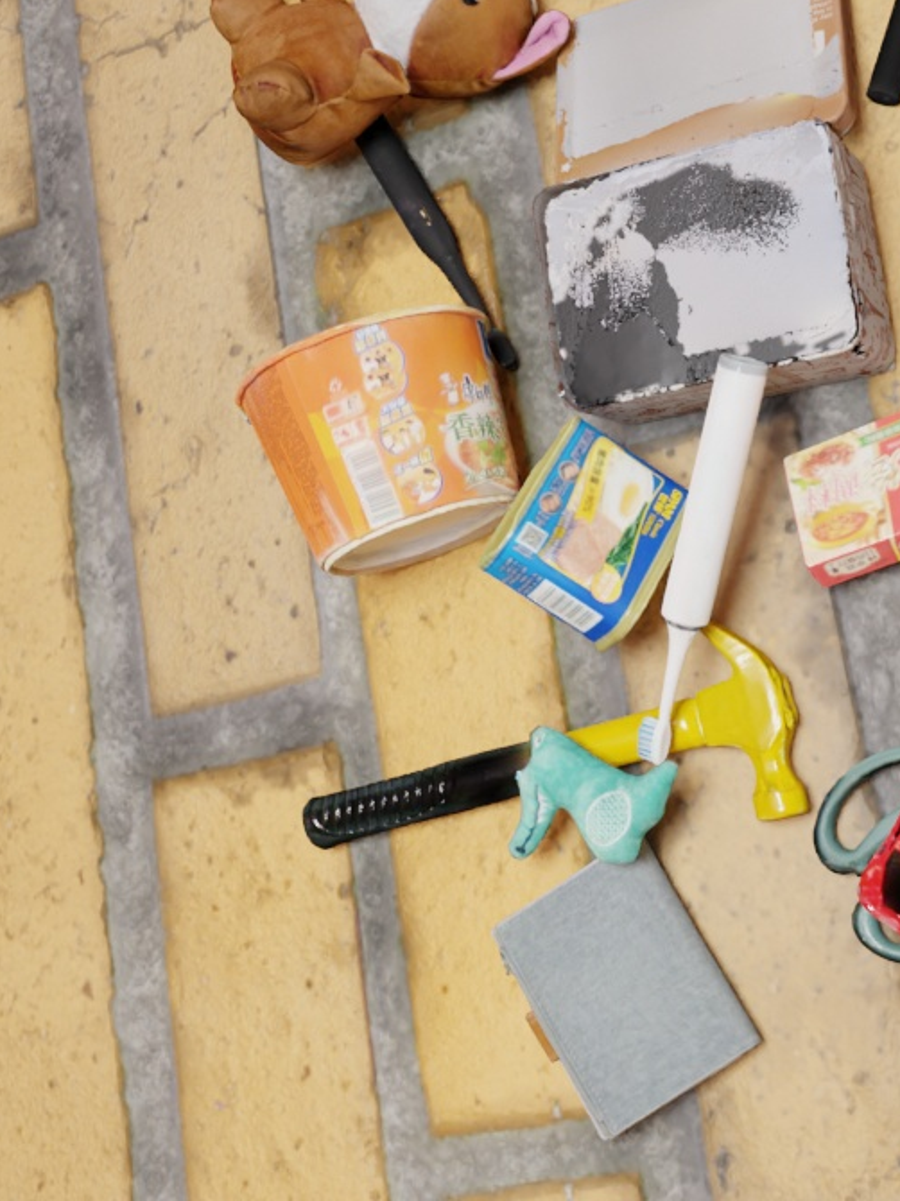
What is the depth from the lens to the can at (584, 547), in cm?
88.8
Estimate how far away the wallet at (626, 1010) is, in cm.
88.7
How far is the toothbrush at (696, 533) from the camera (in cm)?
85.7
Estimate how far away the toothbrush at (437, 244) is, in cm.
100.7
